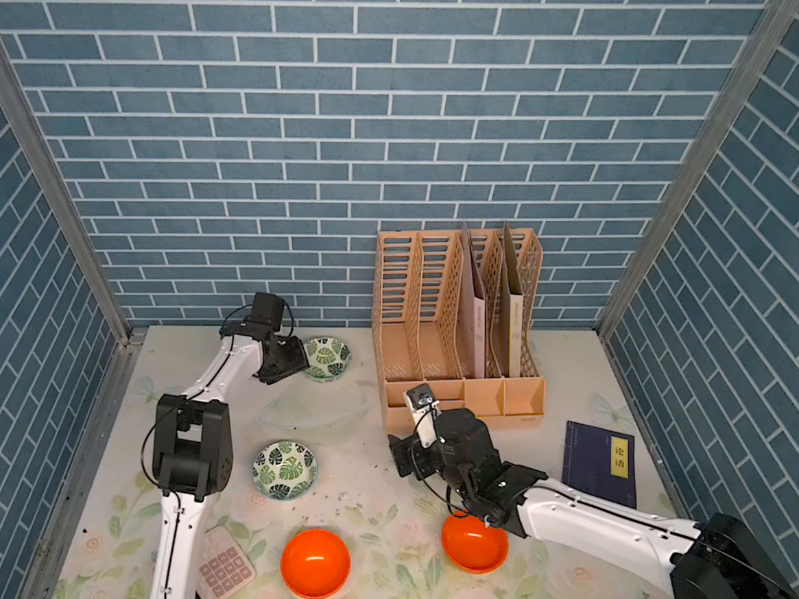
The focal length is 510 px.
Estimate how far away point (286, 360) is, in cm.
98.3
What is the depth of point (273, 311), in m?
0.922
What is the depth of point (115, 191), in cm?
99.0
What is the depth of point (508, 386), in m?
1.026
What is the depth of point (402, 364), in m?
1.170
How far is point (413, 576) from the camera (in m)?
0.864
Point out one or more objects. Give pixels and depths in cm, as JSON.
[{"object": "beige desk file organizer", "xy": [446, 304], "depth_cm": 117.1}]
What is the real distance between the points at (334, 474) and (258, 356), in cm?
30.3
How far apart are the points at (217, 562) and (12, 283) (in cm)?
58.6
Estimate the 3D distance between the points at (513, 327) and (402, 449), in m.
0.337
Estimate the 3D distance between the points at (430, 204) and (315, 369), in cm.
42.6
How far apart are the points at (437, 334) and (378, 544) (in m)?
0.549
